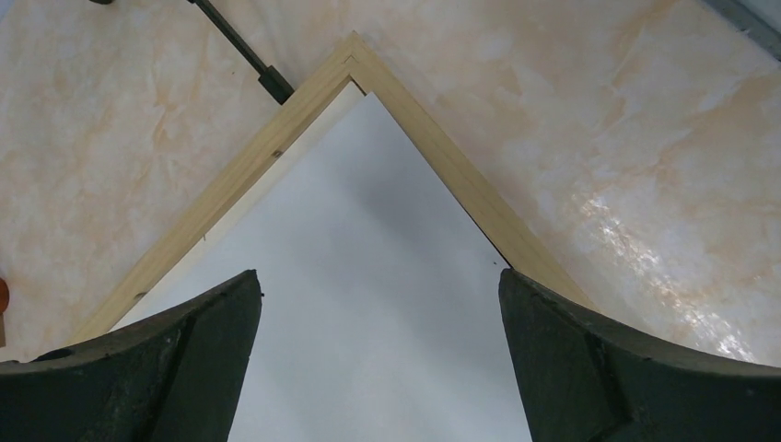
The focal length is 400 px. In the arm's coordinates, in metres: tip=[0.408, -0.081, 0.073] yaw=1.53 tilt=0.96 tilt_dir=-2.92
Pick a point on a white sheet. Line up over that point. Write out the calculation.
White sheet: at (368, 277)
Spot straight below the gripper: (419, 269)
Offset right in the image ~ -0.027 m
Offset up in the image ~ -0.005 m
Image right, in the arm's axes = (cos(yaw), sin(yaw)) = (cos(1.53), sin(1.53)) = (0.041, 0.999)
Image up, in the arm's axes = (-sin(yaw), cos(yaw)) = (-0.999, 0.041)
Move = offset right * image right + offset up * image up = -0.027 * (0.041, 0.999) + (-0.005) * (-0.999, 0.041) = (0.004, -0.027) m
Target = tip + move = (0.408, -0.081) + (0.004, -0.027) = (0.412, -0.108) m
Distance to move = sqrt(0.004**2 + (-0.027)**2) = 0.027 m
Lined up to begin with (within 0.02 m)? 0.027 >= 0.02, so no
